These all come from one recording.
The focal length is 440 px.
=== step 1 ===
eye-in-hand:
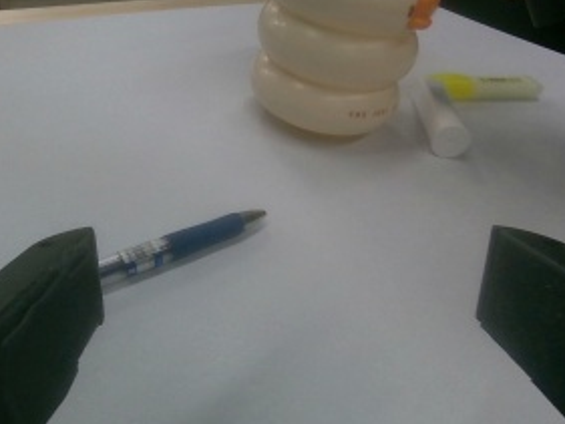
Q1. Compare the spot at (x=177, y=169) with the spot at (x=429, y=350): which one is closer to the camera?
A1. spot at (x=429, y=350)

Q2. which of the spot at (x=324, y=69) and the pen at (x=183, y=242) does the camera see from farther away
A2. spot at (x=324, y=69)

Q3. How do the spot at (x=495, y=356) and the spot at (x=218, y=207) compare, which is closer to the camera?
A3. spot at (x=495, y=356)

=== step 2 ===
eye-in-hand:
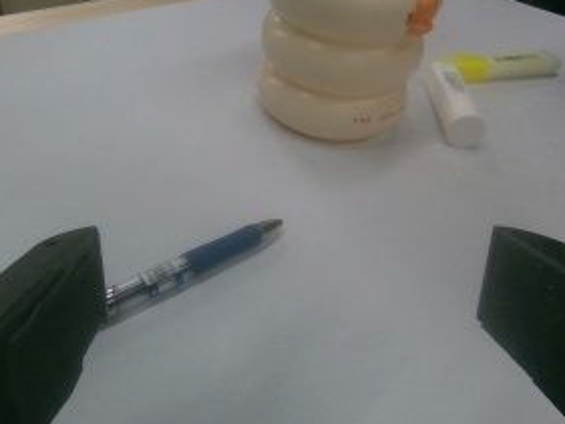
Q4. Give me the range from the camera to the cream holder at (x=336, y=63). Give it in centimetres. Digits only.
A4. 25

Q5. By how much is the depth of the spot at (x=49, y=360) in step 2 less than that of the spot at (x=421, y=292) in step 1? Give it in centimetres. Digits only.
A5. 15

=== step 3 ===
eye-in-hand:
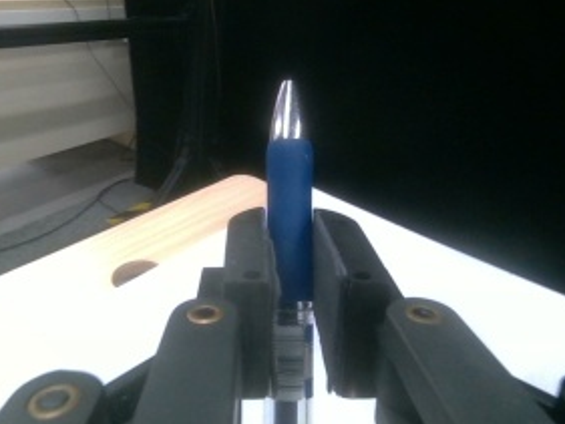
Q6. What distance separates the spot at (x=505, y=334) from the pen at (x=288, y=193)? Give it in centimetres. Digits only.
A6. 35

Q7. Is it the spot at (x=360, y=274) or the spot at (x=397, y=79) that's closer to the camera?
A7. spot at (x=360, y=274)

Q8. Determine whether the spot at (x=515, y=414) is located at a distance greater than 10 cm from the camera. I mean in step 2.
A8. yep

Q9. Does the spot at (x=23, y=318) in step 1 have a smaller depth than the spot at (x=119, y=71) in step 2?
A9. yep

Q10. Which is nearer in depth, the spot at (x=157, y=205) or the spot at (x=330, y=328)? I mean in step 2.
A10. spot at (x=330, y=328)

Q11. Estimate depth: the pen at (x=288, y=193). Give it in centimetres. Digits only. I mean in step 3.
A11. 9

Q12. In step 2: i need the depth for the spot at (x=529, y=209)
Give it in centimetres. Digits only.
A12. 27

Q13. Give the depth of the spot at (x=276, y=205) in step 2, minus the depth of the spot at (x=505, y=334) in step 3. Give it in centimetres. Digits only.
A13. -13

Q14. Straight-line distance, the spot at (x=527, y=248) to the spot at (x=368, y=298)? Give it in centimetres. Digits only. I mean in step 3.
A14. 88

